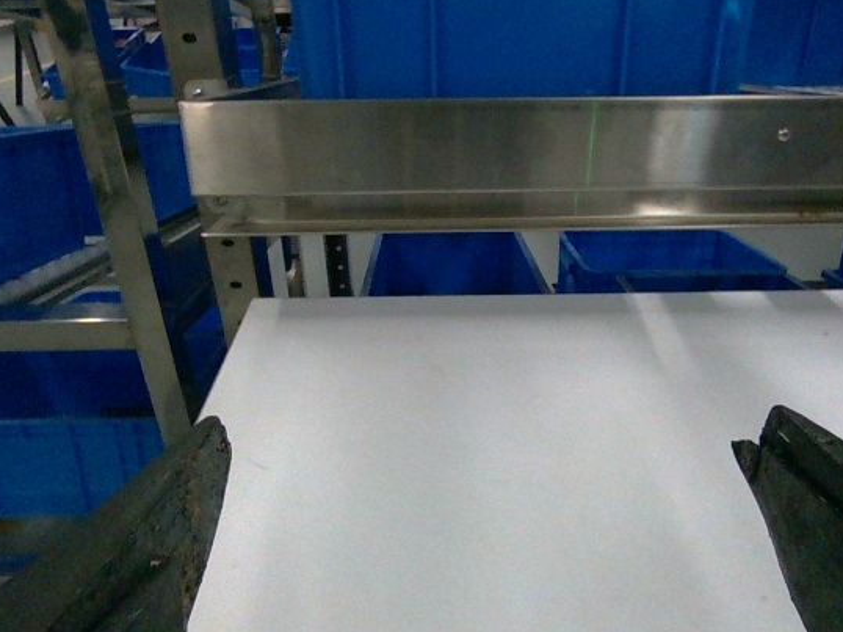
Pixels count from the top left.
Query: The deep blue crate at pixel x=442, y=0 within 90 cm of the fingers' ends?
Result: yes
